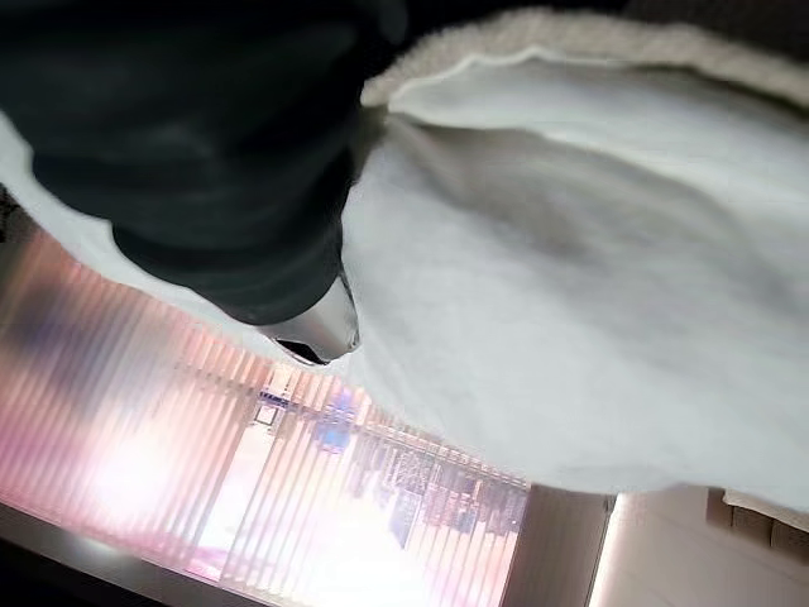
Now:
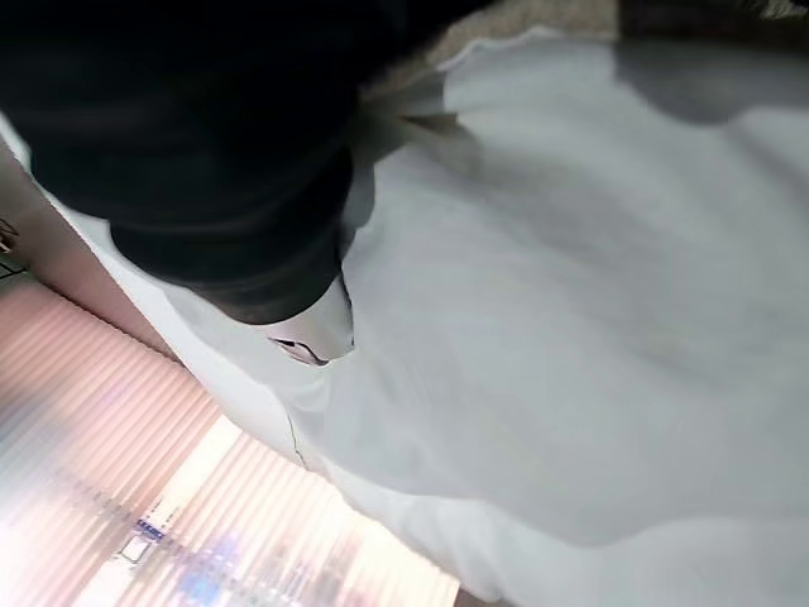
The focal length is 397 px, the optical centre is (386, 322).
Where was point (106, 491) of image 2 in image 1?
[224, 374]
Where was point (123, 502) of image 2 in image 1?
[242, 381]
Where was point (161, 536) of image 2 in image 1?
[284, 402]
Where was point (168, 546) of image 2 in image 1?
[294, 409]
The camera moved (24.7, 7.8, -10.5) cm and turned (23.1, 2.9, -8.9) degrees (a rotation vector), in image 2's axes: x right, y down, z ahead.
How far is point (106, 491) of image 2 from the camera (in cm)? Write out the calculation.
In image 1: (224, 374)
Lens distortion: small
Corrected for the turn = (224, 374) rotated by (-23.1, -2.9, 8.9) degrees = (155, 525)
Shift in x = 155 - 106 = 49 px
Pixels from centre = 155 - 386 = -231 px
Depth = (focal length * move right - pixels from centre * move ahead) / shift = (397 * 24.7 - (-231) * (-10.5)) / 49 = (9805.9 - 2425.5) / 49 = 7380.4 / 49 = 150.6 cm
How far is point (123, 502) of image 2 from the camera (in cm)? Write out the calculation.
In image 1: (242, 381)
Lens distortion: small
Corrected for the turn = (242, 381) rotated by (-23.1, -2.9, 8.9) degrees = (173, 538)
Shift in x = 173 - 123 = 50 px
Pixels from centre = 173 - 386 = -213 px
Depth = (focal length * move right - pixels from centre * move ahead) / shift = (397 * 24.7 - (-213) * (-10.5)) / 50 = (9805.9 - 2236.5) / 50 = 7569.4 / 50 = 151.4 cm
